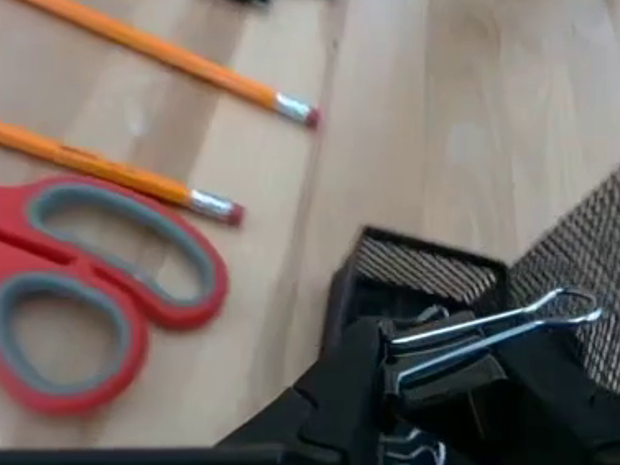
Between the spot at pixel <533, 276> and the spot at pixel <337, 352>, the more distant from the lens is the spot at pixel <533, 276>.
Between the black binder clip at <449, 367> and the spot at pixel <523, 143>, the more distant from the lens is the spot at pixel <523, 143>.
Between the spot at pixel <420, 160> and the spot at pixel <33, 145>, the more distant from the lens is the spot at pixel <420, 160>.
Between the spot at pixel <385, 291> and the spot at pixel <155, 2>, the more distant from the lens is the spot at pixel <155, 2>.
The segment joining the spot at pixel <337, 352> and the black binder clip at <449, 367> has a length of 1.9 cm.
The direct distance between the spot at pixel <155, 2> and the spot at pixel <33, 145> works out to 9.9 cm.
From the spot at pixel <533, 276> to the spot at pixel <523, 143> it is 13.3 cm.
